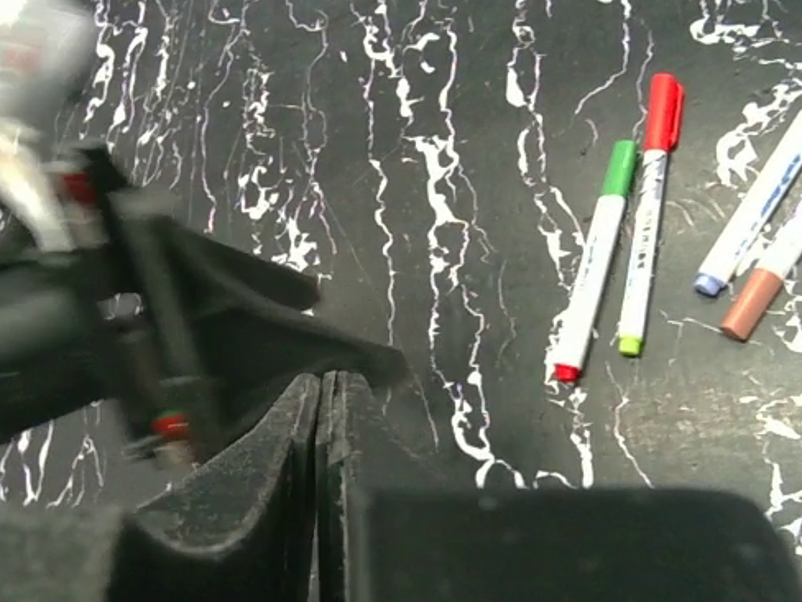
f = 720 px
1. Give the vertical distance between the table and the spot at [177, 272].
0.199 meters
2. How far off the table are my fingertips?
0.216 meters
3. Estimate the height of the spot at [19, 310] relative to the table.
0.212 meters
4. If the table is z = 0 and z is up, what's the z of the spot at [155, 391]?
0.179 meters
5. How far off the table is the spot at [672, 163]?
0.000 meters
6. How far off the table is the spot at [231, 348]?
0.173 meters
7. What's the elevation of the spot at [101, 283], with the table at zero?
0.203 meters
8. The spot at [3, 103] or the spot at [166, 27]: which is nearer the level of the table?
the spot at [166, 27]
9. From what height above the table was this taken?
0.338 meters
